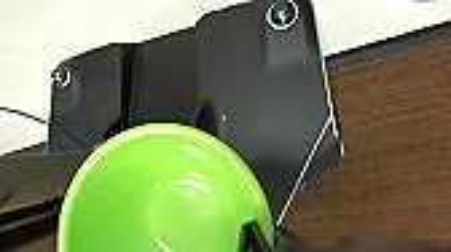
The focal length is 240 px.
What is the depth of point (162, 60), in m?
0.563
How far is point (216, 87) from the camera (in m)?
0.458
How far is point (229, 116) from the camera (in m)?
0.441
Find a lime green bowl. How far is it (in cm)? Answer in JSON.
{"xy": [165, 194], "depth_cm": 19.1}
